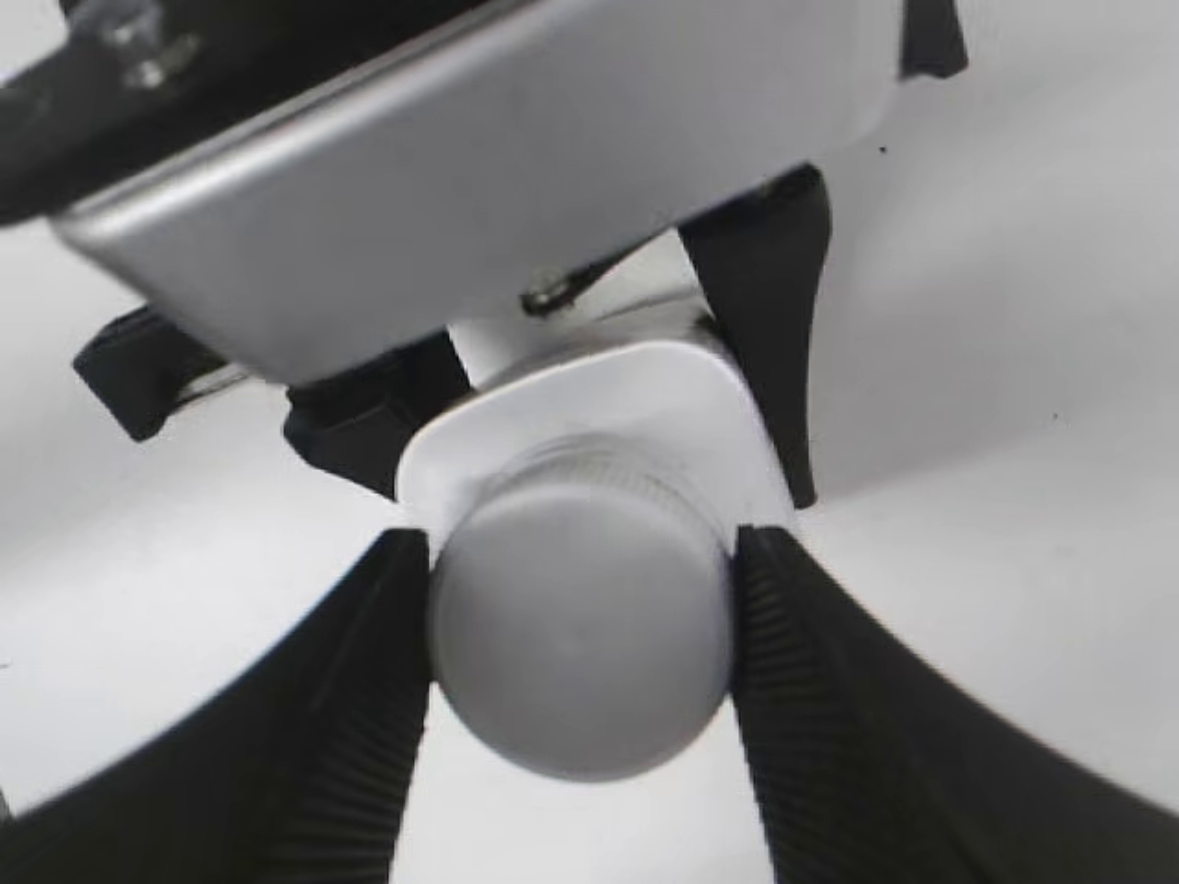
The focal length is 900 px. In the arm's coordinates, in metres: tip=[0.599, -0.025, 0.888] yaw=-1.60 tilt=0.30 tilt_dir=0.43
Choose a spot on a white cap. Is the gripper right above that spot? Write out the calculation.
White cap: pixel (581, 636)
Spot straight below the gripper: (585, 598)
Gap right in the image ≈ 0.002 m
Gap up in the image ≈ 0.004 m
Image right, in the arm's axes = (cos(yaw), sin(yaw)) = (cos(-1.60), sin(-1.60)) = (-0.029, -1.000)
Image up, in the arm's axes = (-sin(yaw), cos(yaw)) = (1.000, -0.029)
Move = gap right × image right + gap up × image up = 0.002 × (-0.029, -1.000) + 0.004 × (1.000, -0.029) = (0.004, -0.002) m
Goal = tip + move = (0.599, -0.025) + (0.004, -0.002) = (0.603, -0.027) m
Length of the move = √(0.004² + (-0.002)²) = 0.004 m
Lined up (within 0.02 m)? 0.004 < 0.02, so yes
